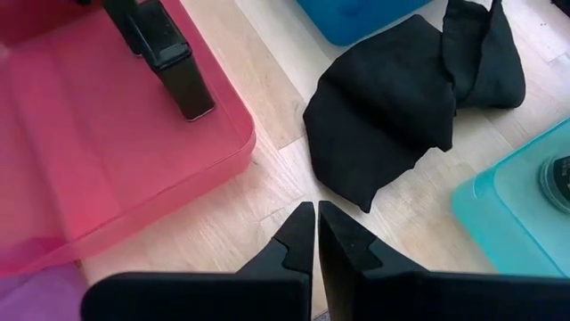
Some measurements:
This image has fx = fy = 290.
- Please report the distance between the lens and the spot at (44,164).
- Somewhere near 255mm.
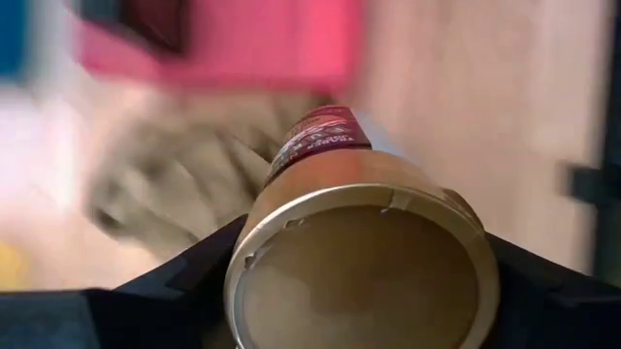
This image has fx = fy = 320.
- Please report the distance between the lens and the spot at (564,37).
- Somewhere near 228mm.
